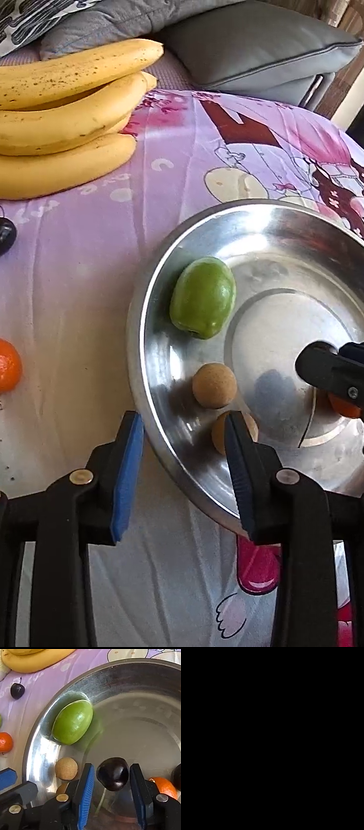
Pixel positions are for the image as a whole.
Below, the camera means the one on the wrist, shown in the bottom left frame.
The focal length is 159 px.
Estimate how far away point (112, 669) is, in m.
0.179
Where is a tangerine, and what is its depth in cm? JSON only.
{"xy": [163, 787], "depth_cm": 11.9}
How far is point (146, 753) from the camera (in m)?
0.164
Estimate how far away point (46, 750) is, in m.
0.179
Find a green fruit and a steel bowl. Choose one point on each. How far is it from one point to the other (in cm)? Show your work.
Green fruit: pixel (72, 721), depth ~ 16.5 cm
Steel bowl: pixel (45, 714), depth ~ 17.9 cm
Difference in the image plane ~ 3.9 cm
Depth difference = 17.9 - 16.5 = 1.4 cm
Total distance = sqrt(difference in the image plane**2 + depth difference**2) = sqrt(3.9**2 + 1.4**2) = 4.1 cm
